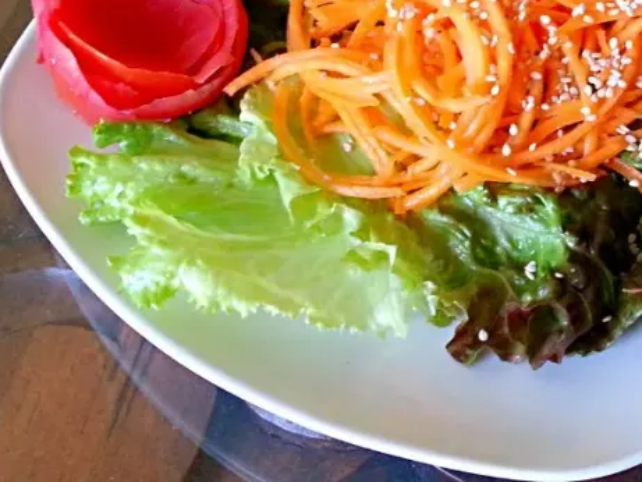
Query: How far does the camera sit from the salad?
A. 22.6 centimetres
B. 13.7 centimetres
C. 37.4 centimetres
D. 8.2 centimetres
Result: C
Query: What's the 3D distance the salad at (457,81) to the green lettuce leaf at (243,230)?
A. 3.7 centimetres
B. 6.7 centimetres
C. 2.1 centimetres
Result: B
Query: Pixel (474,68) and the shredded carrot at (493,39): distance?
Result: 0.9 centimetres
